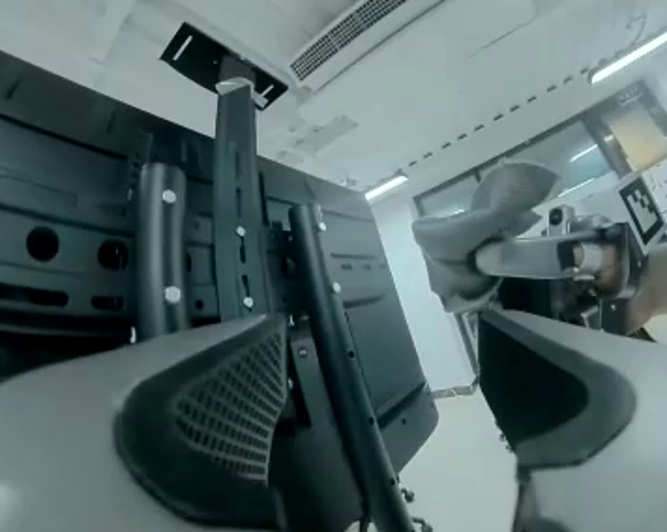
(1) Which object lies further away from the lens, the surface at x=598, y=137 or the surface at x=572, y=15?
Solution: the surface at x=598, y=137
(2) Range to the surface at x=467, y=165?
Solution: ~3.33 m
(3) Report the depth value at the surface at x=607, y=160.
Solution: ~2.27 m
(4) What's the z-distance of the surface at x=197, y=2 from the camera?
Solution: ~1.02 m
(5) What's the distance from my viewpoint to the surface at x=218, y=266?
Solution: ~0.34 m
